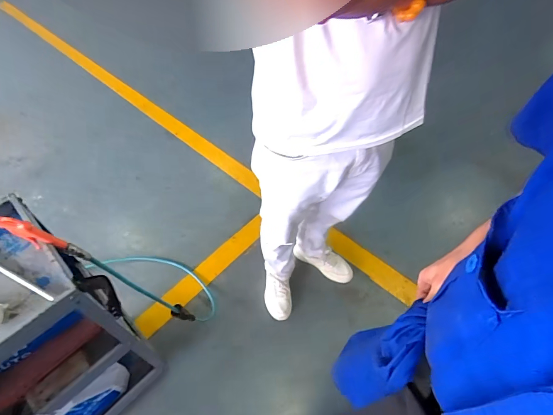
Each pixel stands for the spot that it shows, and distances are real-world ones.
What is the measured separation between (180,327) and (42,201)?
1.161 m

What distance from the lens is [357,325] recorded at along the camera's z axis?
1408mm

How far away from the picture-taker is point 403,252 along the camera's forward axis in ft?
6.289

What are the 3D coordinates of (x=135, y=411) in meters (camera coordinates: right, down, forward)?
(-0.520, 0.753, 1.174)

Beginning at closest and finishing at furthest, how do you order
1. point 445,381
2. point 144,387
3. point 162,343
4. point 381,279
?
point 445,381, point 144,387, point 162,343, point 381,279

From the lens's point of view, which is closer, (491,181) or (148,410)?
(148,410)

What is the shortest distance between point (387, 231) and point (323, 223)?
829 millimetres

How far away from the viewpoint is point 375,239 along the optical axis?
1.907 m

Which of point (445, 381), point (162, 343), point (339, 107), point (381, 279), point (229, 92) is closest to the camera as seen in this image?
point (445, 381)

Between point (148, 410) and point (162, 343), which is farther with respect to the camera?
point (162, 343)

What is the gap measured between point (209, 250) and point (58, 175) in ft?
3.928

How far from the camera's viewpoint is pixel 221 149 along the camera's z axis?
80.97 inches

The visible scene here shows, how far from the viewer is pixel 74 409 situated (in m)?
0.967

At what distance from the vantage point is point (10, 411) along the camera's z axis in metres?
0.842

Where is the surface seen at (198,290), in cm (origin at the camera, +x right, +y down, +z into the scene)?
(-36.1, 38.4, 149.9)

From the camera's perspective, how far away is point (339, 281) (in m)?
1.493

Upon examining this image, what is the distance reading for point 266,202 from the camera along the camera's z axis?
976 millimetres

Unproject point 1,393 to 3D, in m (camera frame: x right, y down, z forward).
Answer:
(-0.728, 0.491, 0.816)

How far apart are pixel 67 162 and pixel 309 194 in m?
1.911

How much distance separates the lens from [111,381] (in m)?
1.062

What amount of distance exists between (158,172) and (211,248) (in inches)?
23.16

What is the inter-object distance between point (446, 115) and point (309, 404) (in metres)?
1.619

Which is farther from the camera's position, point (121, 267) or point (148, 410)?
point (121, 267)
